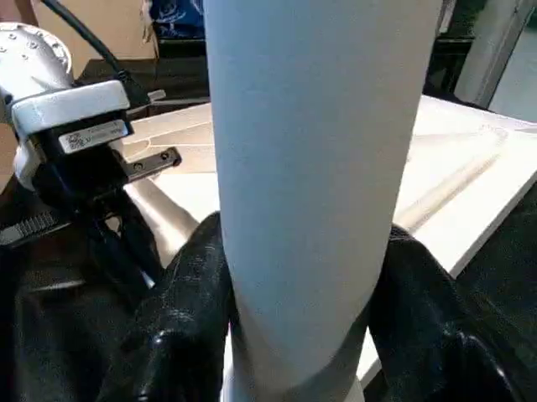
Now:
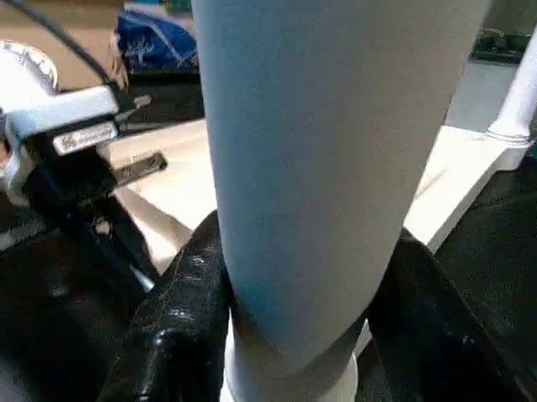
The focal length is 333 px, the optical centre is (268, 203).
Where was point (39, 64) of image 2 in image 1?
[52, 46]
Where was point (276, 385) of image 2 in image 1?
out of view
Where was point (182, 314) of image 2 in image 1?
on the gripper
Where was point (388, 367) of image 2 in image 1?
on the gripper
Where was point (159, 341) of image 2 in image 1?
on the gripper
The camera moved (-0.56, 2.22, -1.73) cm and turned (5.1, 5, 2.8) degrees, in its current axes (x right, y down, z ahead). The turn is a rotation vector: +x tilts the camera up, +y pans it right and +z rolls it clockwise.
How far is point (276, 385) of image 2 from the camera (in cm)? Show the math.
Match in image 1: out of view, so can't triangulate
Depth by eye ≈ 8.9 cm
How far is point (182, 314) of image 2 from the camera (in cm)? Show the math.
Match in image 1: it moves with the camera, so can't triangulate
Depth by eye ≈ 6.5 cm
